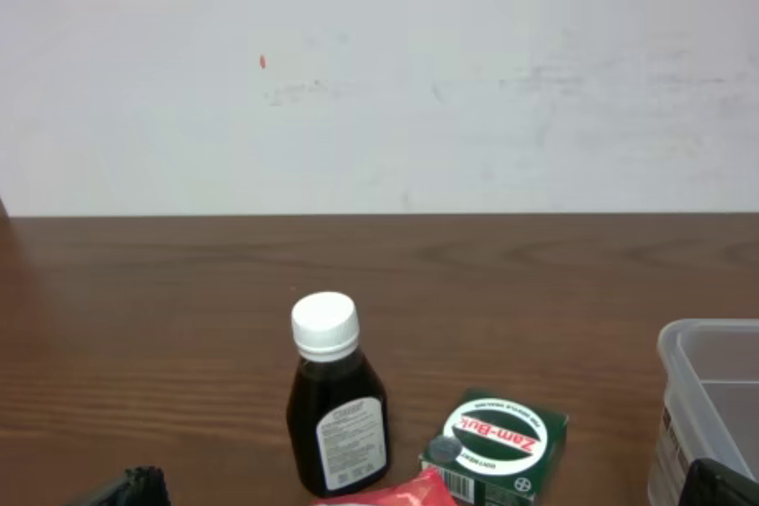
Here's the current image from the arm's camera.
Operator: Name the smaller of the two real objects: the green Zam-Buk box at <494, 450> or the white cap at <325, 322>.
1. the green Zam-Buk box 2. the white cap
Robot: 2.
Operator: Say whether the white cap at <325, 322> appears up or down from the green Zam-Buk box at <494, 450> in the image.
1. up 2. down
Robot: 1.
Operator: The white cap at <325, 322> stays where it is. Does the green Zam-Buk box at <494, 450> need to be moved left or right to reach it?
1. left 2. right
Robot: 1.
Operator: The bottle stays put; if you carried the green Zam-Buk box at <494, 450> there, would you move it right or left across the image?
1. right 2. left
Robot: 2.
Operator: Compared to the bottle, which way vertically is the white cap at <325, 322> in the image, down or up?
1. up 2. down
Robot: 1.
